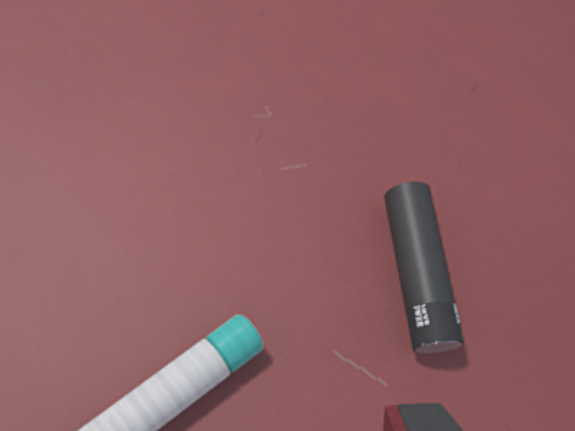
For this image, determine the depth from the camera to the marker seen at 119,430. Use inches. I'd say 6.1 inches.
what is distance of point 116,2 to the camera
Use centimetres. It's about 23.4 centimetres away.
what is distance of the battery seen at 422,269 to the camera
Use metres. About 0.184 metres from the camera.
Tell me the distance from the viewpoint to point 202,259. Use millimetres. Depth: 192 millimetres.
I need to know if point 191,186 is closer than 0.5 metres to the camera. Yep
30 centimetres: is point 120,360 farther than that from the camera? Nope
